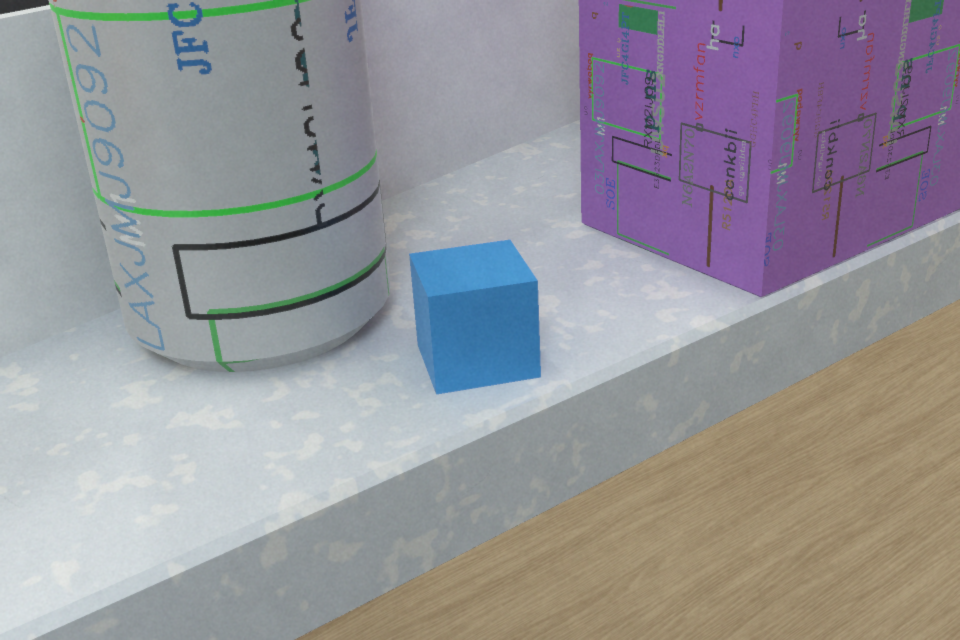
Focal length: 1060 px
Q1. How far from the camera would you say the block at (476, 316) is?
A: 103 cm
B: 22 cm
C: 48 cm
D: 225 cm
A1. B

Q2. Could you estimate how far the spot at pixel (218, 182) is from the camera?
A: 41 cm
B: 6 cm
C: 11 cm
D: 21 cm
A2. D

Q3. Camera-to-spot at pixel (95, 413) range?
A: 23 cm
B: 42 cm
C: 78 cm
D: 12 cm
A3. A

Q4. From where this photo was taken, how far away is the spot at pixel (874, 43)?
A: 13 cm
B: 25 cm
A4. B

